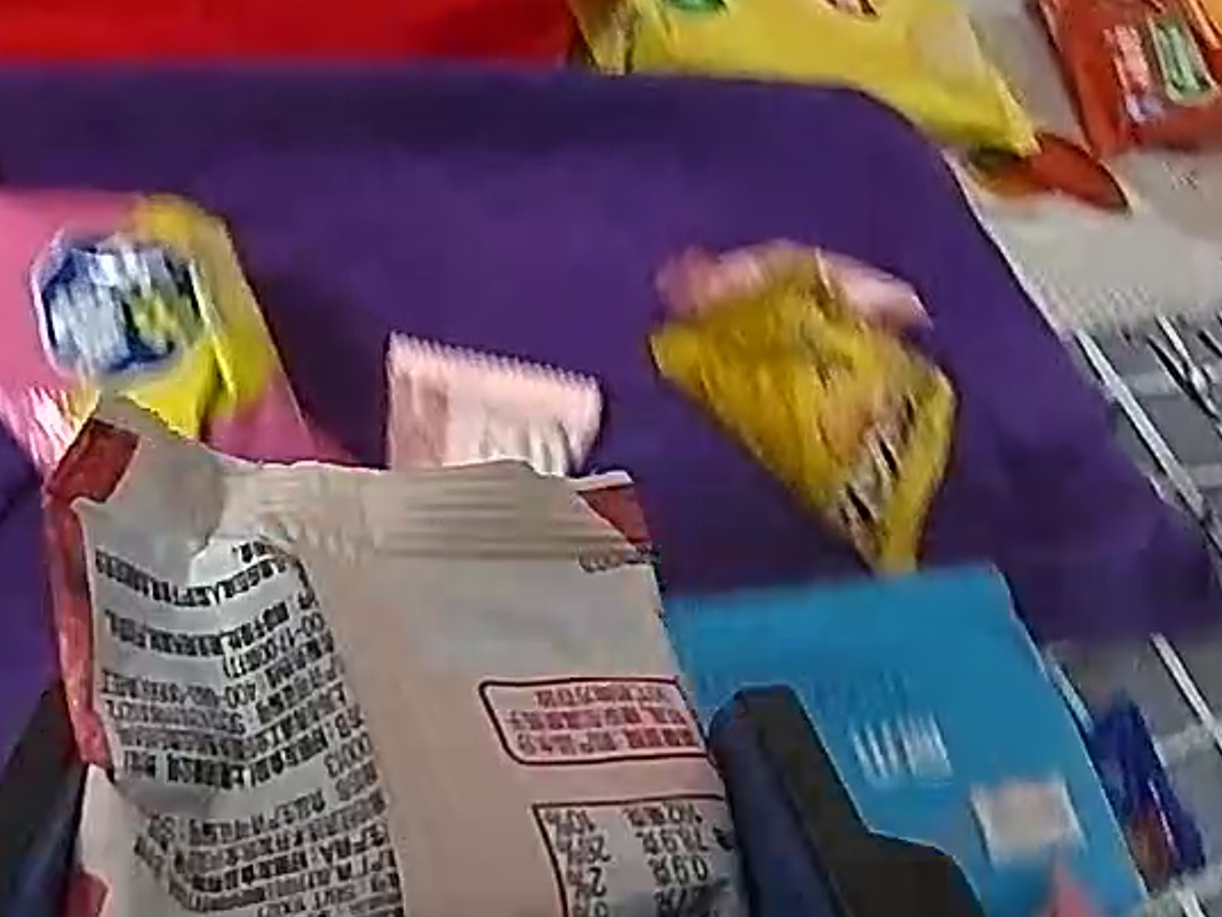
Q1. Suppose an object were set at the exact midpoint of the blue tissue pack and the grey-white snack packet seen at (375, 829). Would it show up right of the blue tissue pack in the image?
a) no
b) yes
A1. a

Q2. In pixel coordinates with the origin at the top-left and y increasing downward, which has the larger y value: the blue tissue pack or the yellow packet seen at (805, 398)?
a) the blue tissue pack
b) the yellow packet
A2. a

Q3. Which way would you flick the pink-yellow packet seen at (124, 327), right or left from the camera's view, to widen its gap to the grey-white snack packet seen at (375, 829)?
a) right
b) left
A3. b

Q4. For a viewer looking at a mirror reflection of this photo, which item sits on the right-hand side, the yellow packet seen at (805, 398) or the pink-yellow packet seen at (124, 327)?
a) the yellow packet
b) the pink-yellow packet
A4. b

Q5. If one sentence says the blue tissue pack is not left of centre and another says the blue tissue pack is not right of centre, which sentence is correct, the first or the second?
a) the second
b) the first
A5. b

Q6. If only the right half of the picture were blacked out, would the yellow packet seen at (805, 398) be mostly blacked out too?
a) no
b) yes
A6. b

